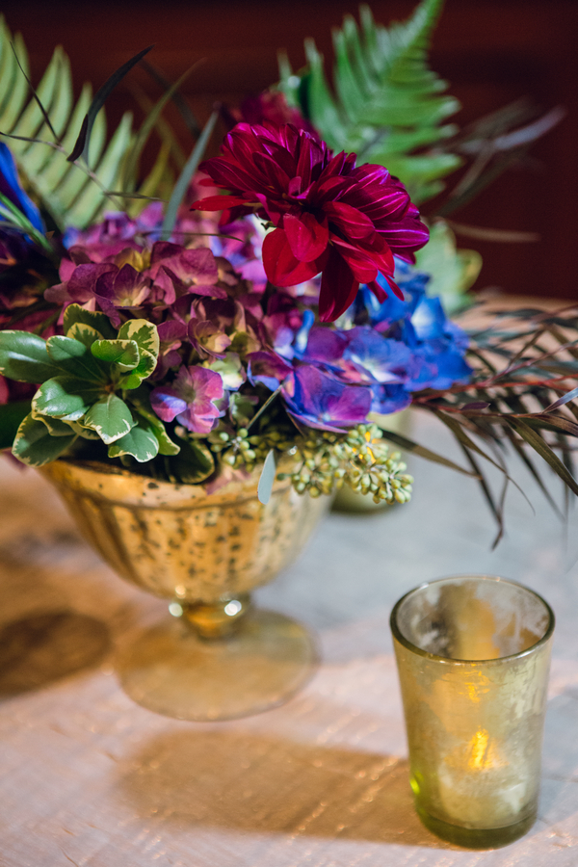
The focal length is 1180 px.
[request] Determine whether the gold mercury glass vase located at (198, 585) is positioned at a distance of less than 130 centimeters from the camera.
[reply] yep
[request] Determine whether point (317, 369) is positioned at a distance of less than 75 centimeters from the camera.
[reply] yep
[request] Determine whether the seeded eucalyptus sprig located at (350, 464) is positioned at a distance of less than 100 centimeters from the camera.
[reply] yep
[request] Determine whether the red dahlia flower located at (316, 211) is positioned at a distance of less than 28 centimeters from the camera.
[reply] nope
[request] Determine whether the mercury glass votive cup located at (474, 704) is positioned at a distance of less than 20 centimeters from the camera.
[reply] nope
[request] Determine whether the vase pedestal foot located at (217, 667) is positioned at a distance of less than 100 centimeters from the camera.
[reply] yep
